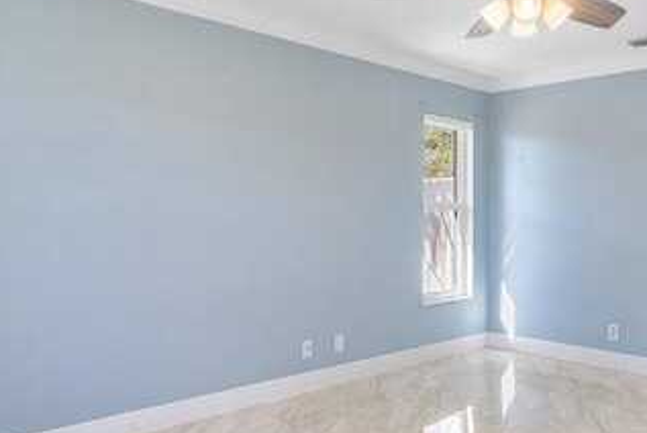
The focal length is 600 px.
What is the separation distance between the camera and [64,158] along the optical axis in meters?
3.37

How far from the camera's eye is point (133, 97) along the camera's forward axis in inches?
141

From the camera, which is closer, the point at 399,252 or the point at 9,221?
the point at 9,221

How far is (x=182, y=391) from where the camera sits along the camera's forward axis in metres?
3.77

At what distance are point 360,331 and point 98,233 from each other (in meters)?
2.02

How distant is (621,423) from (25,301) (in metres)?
3.39

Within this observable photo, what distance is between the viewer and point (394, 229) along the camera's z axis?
4.82 metres

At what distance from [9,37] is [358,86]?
227cm

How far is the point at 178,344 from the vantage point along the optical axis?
375cm

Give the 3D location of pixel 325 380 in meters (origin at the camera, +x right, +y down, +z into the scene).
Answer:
(0.04, 1.19, 4.38)

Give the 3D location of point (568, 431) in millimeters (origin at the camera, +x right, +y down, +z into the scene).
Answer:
(1452, 1273, 3354)

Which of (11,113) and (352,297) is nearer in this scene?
(11,113)

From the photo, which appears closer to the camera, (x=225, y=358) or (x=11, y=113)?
(x=11, y=113)

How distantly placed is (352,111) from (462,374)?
7.35ft

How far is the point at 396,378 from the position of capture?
4564mm

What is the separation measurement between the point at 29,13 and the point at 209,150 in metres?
1.14

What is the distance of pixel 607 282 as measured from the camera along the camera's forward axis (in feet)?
15.3

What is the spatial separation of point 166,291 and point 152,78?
4.07ft

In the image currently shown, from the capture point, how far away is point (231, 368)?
3.95 m

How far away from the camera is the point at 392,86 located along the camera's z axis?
4820 millimetres

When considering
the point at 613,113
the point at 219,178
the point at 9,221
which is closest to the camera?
the point at 9,221

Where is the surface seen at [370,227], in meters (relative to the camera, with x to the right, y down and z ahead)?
(0.39, 0.09, 4.67)

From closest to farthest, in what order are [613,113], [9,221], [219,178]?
[9,221] < [219,178] < [613,113]
